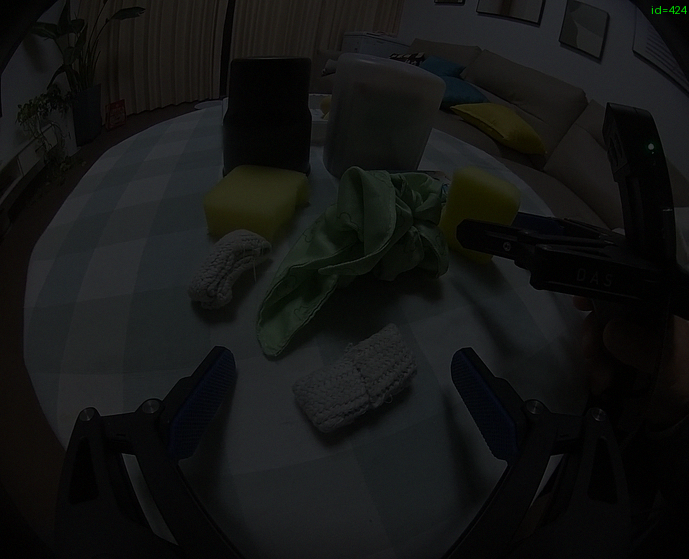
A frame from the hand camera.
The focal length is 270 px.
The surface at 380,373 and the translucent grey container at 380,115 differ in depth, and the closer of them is the surface at 380,373.
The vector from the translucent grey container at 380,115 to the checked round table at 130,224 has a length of 226mm.
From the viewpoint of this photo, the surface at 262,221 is 156mm away.
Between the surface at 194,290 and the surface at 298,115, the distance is 158mm.
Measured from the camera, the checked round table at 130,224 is 163mm away.
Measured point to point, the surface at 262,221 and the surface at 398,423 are 135mm apart.
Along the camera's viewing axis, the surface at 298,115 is 186mm out.
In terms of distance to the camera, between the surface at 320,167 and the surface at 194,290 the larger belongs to the surface at 320,167.
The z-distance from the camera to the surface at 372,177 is 114mm.
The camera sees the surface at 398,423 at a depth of 107mm.
